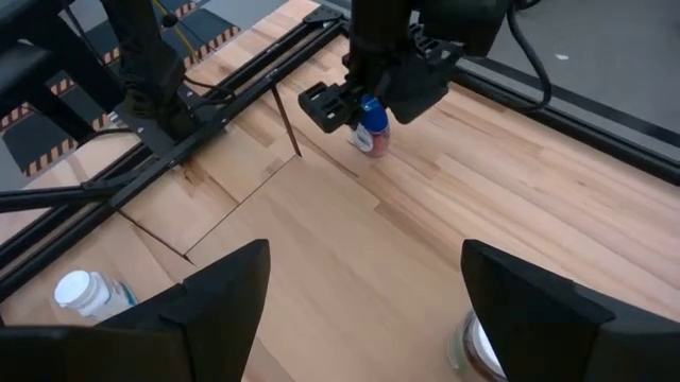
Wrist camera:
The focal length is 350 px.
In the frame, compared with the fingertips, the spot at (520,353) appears lower.
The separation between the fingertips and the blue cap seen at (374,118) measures 37 cm.
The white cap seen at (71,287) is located 42 cm from the end effector's fingertips.
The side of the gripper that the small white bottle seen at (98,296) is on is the left.
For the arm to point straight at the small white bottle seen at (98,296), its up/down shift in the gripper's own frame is 19 cm down.
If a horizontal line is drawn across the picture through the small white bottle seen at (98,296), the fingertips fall above it.
